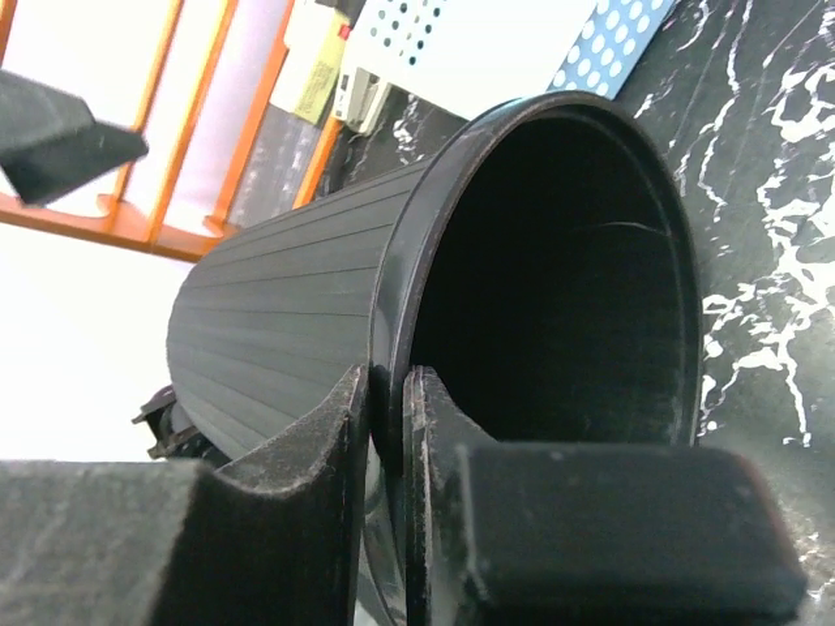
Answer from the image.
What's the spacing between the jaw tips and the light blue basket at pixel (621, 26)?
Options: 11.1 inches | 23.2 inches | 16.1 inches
11.1 inches
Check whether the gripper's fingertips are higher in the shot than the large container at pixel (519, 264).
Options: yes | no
no
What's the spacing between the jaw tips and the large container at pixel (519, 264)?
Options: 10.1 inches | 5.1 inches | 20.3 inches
5.1 inches
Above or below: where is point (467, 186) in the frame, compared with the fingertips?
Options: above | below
above
